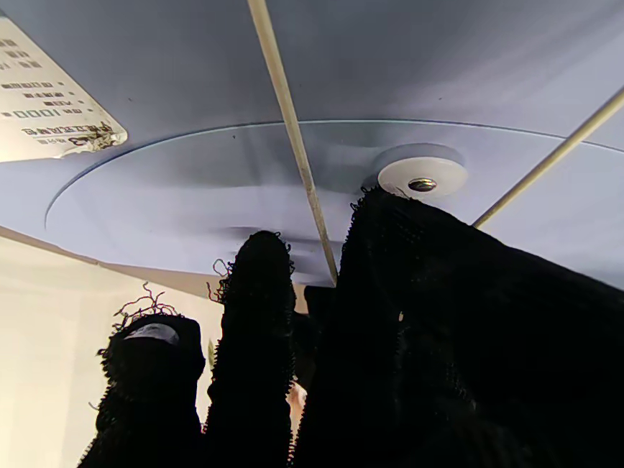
Q1. Along the viewing direction, how far away is the spot at pixel <273, 282>?
(a) 106mm (b) 194mm
A1. a

Q2. Please tell me whether the spot at pixel <422, 157> or the spot at pixel <408, 6> is farther from the camera.
(a) the spot at pixel <422, 157> (b) the spot at pixel <408, 6>
A2. a

Q3. How far into the scene is the spot at pixel <546, 166>, counting from the camera?
(a) 32mm (b) 107mm (c) 196mm (d) 59mm
A3. b

Q4. camera to the spot at pixel <78, 354> longer than camera to the spot at pixel <8, 341>?
(a) No (b) Yes
A4. b

Q5. Depth reading at the spot at pixel <602, 3>?
(a) 270mm (b) 570mm (c) 128mm (d) 61mm
A5. d

Q6. How far is the spot at pixel <273, 282> away from the spot at pixel <8, 341>?
(a) 380mm (b) 249mm
A6. a

